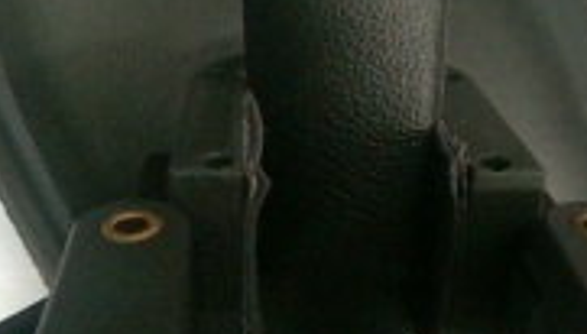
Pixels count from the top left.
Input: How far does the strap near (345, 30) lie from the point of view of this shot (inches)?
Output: That's 3.3 inches.
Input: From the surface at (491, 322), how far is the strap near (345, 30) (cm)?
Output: Estimated: 3.8 centimeters.
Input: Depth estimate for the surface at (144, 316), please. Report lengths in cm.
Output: Depth: 6.1 centimeters.
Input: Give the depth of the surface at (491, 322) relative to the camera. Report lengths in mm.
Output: The camera is 85 millimeters from the surface at (491, 322).
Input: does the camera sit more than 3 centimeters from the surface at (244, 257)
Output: yes
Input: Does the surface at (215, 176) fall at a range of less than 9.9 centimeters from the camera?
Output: yes
